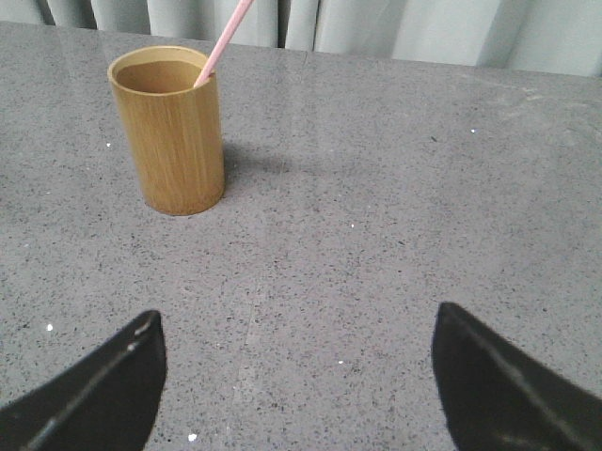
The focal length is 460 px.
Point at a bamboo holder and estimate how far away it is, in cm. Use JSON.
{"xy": [170, 117], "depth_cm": 35.5}
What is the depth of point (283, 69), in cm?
63.7
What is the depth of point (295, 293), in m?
0.380
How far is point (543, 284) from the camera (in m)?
0.399
